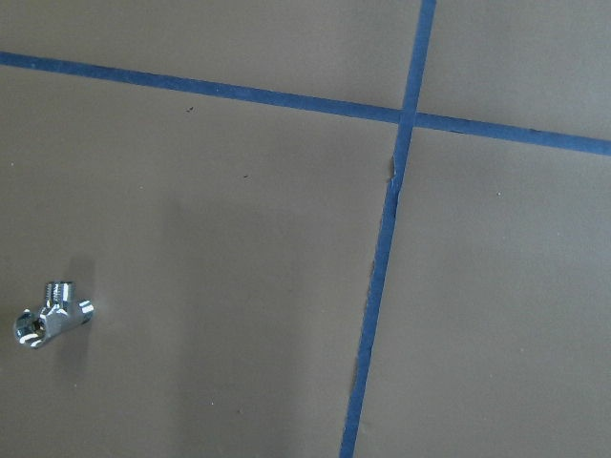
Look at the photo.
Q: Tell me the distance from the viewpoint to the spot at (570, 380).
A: 31.7cm
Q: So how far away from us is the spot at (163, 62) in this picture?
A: 33.2cm
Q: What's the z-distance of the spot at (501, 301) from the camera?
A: 31.9cm
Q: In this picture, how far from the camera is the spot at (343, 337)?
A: 32.9cm
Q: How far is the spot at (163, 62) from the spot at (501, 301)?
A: 30.6cm
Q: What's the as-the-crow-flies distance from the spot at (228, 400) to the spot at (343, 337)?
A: 10.1cm
